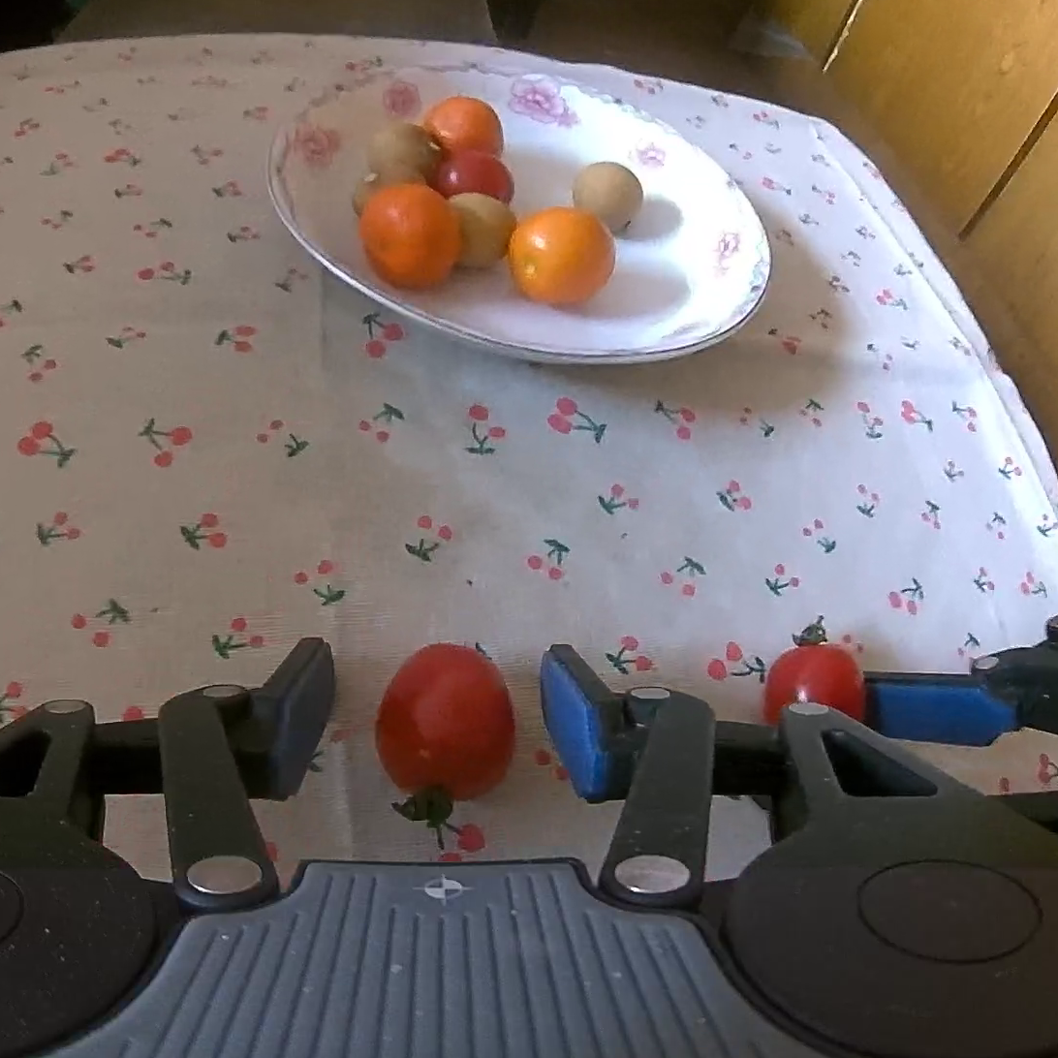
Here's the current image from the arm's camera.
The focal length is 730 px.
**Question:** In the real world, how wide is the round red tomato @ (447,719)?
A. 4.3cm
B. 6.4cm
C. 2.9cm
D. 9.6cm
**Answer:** C

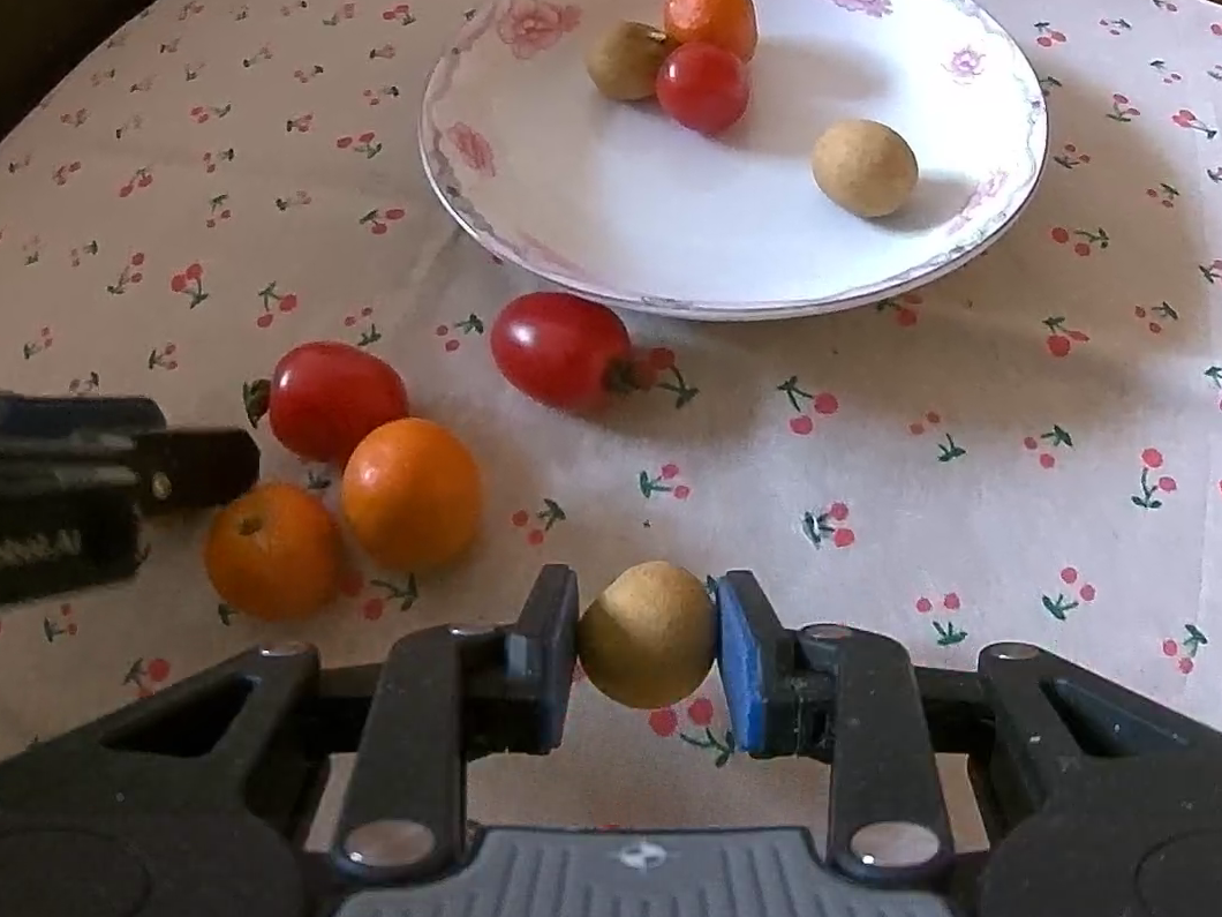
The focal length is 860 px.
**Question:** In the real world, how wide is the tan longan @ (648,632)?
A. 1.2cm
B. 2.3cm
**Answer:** B

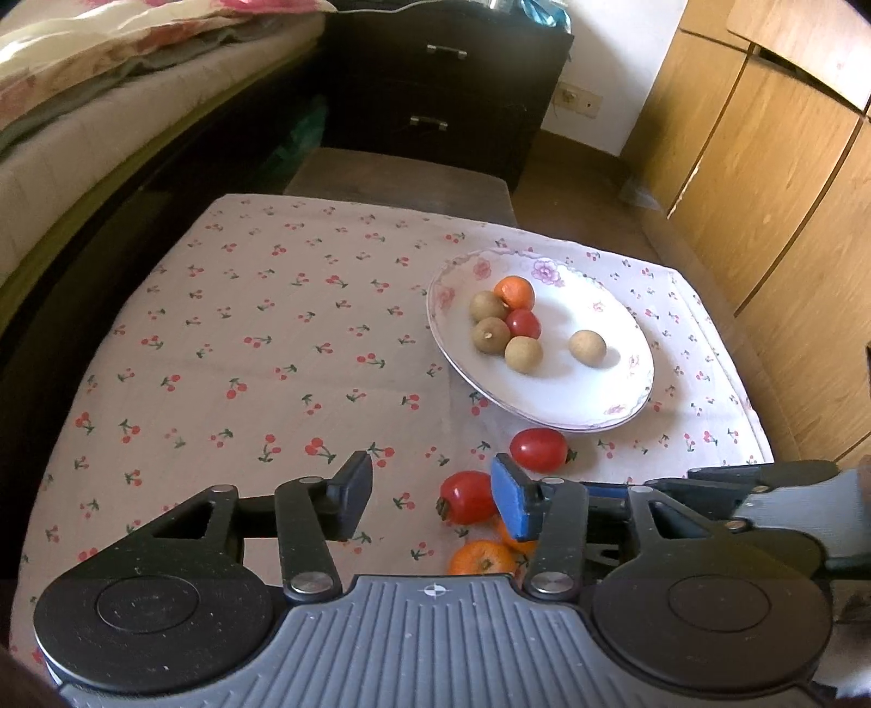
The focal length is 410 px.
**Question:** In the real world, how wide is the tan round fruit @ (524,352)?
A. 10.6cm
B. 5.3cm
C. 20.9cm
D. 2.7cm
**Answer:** D

